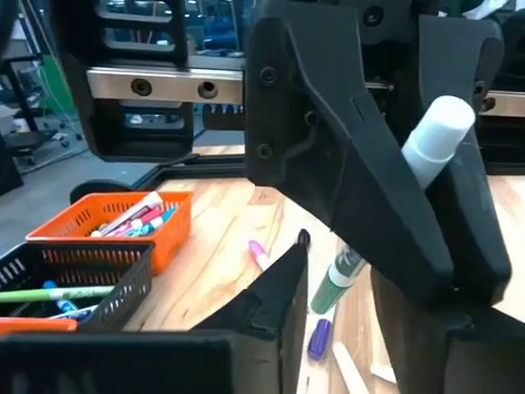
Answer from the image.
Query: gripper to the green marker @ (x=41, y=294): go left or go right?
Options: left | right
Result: left
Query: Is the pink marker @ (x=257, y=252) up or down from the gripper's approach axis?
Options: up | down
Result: down
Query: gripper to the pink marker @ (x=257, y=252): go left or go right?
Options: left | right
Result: left
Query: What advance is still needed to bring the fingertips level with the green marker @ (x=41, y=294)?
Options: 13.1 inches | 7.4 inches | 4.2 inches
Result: 7.4 inches
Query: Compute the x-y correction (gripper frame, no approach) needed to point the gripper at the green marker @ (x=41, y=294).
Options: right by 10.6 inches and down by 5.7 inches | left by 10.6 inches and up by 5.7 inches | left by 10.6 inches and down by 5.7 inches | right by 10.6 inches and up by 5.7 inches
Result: left by 10.6 inches and down by 5.7 inches
